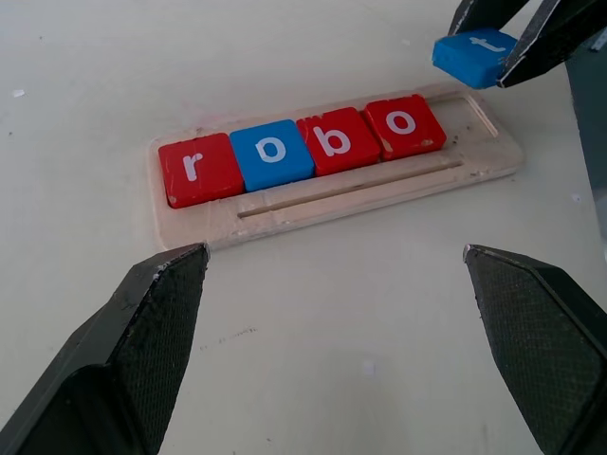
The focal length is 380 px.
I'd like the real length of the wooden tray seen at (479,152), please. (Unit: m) 0.174 metres
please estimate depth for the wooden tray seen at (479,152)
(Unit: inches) 7.2 inches
